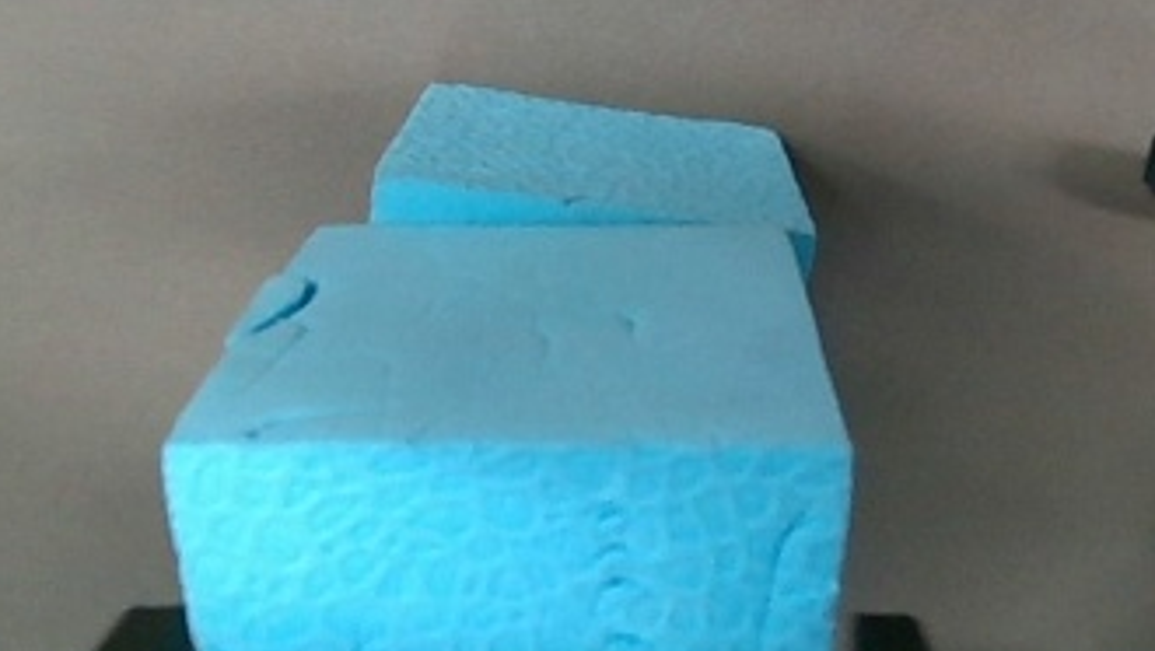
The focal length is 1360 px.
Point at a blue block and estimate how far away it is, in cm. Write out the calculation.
Location: (509, 484)
Endpoints: (190, 602), (834, 602)
Size in pixels = 834 − 190 = 644 px
True size ≈ 5.6 cm
Depth = focal length × true size / size in pixels = 1360 × 5.6 / 644 = 11.8 cm
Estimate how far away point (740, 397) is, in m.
0.12
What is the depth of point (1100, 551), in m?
0.25
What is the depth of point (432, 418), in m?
0.12
